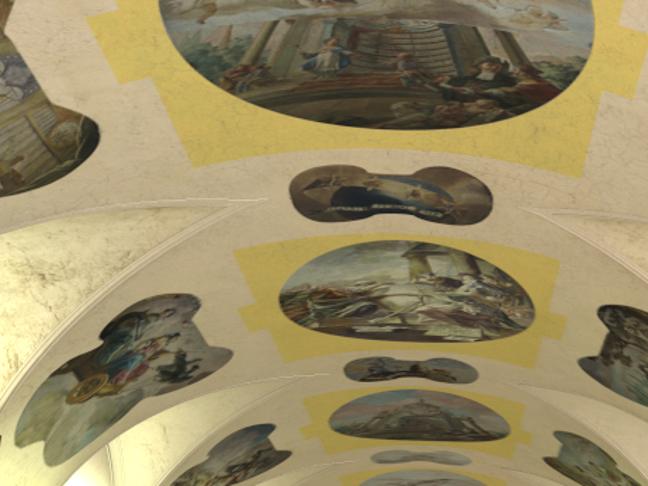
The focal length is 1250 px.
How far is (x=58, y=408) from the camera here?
59.0ft

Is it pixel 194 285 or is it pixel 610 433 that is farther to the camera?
pixel 610 433

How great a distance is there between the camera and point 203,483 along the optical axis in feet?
84.6

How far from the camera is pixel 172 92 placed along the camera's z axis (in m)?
12.4

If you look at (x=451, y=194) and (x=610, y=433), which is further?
(x=610, y=433)

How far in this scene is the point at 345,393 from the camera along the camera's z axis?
23775mm

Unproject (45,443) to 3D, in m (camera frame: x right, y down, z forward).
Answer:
(-3.97, 2.89, 18.37)

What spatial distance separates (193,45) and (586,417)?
1313 centimetres

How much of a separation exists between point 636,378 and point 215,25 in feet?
32.7

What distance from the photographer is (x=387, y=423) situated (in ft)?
86.4

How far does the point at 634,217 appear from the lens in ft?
45.1

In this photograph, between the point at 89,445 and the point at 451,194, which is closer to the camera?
the point at 451,194

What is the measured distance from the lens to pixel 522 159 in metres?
13.5

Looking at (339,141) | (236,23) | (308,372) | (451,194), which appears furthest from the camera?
(308,372)

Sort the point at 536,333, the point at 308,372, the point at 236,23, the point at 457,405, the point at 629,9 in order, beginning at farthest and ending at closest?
1. the point at 457,405
2. the point at 308,372
3. the point at 536,333
4. the point at 236,23
5. the point at 629,9

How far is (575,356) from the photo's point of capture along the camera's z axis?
19.2 meters

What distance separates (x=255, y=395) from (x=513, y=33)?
42.0 ft

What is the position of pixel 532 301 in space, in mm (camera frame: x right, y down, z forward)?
(2971, 829, 17638)

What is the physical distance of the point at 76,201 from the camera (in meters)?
13.8

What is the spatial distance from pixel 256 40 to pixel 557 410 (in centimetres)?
1288

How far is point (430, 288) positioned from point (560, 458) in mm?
9350

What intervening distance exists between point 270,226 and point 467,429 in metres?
11.8

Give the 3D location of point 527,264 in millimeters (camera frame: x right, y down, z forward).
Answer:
(2698, 283, 16371)
